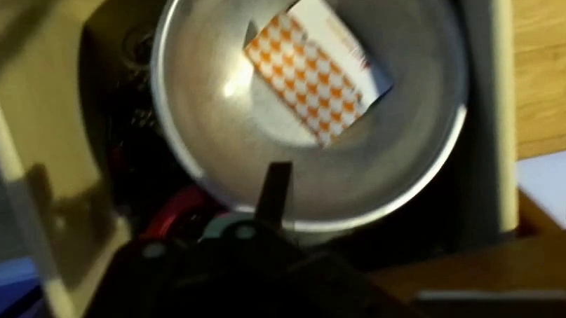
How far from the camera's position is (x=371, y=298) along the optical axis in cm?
8.8

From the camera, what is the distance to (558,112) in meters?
0.61

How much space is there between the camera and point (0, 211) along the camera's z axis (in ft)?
4.34

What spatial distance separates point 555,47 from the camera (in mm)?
585

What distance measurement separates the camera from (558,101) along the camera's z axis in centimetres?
60.8

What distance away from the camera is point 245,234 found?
0.12 metres

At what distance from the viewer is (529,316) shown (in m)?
0.09

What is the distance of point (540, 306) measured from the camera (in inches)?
3.61

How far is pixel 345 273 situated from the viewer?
95mm
